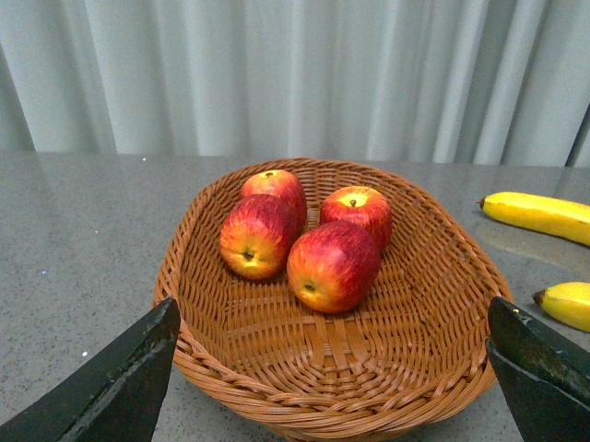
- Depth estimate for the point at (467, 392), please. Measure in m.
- 0.170 metres
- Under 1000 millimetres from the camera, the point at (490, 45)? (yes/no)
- yes
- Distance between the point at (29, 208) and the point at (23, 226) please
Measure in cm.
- 5.2 centimetres
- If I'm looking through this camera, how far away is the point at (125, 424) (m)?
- 0.073 metres
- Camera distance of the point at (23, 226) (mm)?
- 434 millimetres
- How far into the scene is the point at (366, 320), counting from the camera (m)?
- 0.291 metres
